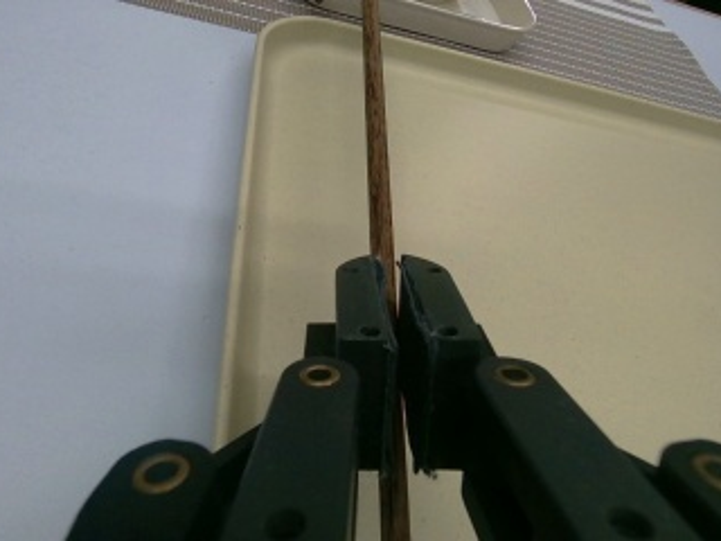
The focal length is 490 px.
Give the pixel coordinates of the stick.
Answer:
(377, 136)

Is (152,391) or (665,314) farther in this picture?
(665,314)

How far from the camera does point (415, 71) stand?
241mm

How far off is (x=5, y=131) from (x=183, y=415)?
110 mm

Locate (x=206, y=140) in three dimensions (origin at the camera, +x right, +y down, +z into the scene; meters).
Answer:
(-0.056, -0.047, 0.173)

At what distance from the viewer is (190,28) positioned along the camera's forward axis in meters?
0.213

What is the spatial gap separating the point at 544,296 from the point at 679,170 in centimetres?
15.1

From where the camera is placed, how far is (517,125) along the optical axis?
24.4cm

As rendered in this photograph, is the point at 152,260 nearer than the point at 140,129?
Yes

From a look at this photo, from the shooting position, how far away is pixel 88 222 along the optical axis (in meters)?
0.139

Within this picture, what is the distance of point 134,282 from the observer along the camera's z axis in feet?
0.433

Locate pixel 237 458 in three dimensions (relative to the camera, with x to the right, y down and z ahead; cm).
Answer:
(-1.6, 2.5, 6.4)

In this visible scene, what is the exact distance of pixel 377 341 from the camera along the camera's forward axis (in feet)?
0.255

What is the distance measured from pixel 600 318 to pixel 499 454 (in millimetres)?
135

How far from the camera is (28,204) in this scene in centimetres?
13.6

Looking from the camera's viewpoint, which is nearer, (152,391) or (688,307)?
(152,391)

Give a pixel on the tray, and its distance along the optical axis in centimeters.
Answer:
(537,226), 20.1 centimeters

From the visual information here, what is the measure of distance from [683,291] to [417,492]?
0.529 ft

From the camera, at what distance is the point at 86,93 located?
6.66 inches
